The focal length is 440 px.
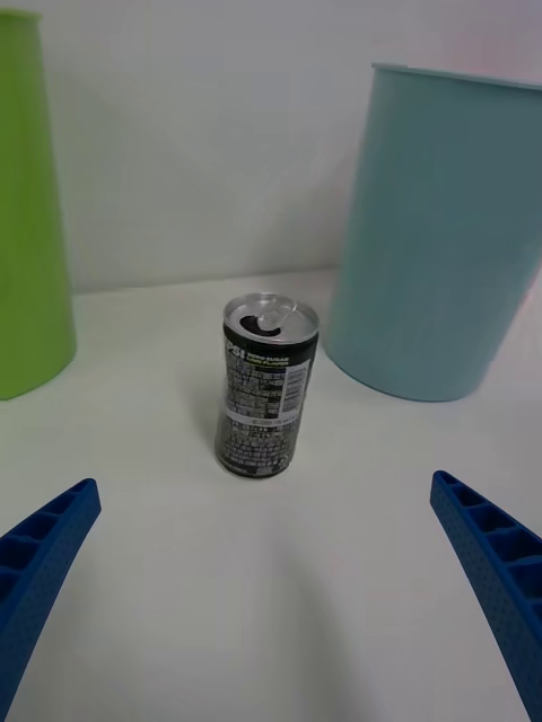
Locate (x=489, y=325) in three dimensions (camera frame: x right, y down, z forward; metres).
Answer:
(0.164, -0.028, 0.328)

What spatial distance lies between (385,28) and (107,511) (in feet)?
1.65

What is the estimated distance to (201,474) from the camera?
0.900 feet

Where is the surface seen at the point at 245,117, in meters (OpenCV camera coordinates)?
(-0.023, -0.238, 0.427)

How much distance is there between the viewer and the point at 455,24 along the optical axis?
0.47 meters

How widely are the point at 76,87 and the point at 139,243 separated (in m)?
0.14

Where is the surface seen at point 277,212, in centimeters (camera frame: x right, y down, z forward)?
(0.9, -17.0, 50.0)

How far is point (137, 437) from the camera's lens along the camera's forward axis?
295 mm

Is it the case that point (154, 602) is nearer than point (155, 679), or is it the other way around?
point (155, 679)

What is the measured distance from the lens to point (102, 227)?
0.42 meters

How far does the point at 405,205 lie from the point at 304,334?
5.23 inches

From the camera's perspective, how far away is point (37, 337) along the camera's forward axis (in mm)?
304

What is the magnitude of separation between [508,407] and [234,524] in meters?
0.26

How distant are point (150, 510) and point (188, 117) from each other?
34.6 cm

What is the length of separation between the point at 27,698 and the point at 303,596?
119mm

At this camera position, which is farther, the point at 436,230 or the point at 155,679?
the point at 436,230

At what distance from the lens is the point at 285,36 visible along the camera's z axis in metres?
0.40

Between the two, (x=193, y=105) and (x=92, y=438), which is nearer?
(x=92, y=438)

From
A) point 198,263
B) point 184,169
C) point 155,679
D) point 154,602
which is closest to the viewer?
point 155,679

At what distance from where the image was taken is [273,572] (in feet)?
0.73

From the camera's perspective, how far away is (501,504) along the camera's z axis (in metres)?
0.28

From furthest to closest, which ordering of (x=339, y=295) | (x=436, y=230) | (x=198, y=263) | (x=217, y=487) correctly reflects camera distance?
(x=198, y=263), (x=339, y=295), (x=436, y=230), (x=217, y=487)

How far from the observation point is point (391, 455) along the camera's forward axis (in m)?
0.31
